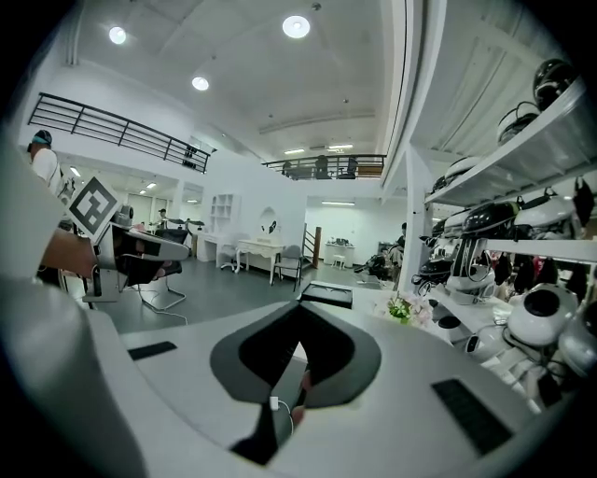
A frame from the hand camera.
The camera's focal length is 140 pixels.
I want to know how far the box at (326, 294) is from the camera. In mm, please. Looks like 662 mm.
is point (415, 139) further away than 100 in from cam No
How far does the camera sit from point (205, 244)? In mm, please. Looks like 3389 mm.
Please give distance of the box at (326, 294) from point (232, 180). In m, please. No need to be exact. About 4.14 m.
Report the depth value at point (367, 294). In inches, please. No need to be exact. 32 in or so.
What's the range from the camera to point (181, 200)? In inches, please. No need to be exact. Roughly 152 in.
